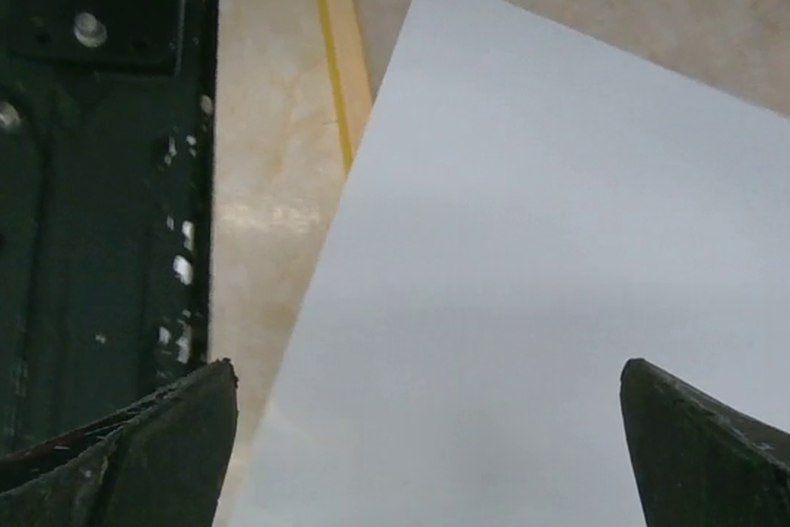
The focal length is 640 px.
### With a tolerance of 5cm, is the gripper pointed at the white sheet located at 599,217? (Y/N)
N.

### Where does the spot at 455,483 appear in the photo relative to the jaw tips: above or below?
Below.

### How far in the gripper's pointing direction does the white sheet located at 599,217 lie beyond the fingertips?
Roughly 16.1cm.

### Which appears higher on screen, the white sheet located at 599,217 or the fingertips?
The white sheet located at 599,217.

